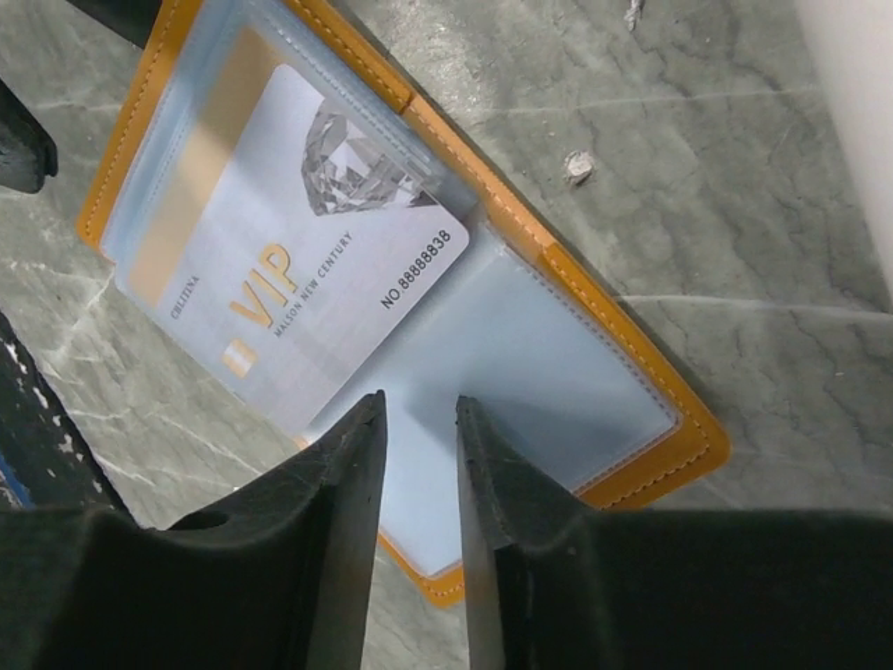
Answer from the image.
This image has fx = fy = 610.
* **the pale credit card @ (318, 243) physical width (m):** 0.066
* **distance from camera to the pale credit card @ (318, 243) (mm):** 141
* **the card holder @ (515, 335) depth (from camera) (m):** 0.140
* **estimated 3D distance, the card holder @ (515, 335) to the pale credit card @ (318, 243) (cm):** 5.0
